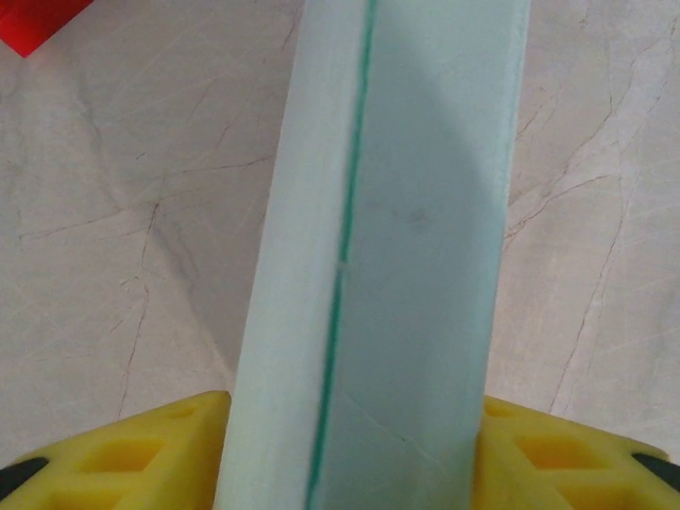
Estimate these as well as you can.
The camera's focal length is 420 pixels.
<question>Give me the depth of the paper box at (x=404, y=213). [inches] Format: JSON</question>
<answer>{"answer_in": 2.8}</answer>
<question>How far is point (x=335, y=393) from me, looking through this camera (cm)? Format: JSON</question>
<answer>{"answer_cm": 6.5}</answer>
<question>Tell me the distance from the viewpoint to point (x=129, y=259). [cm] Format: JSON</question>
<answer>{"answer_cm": 17.4}</answer>
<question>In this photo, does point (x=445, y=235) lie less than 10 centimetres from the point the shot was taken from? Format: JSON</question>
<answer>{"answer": true}</answer>
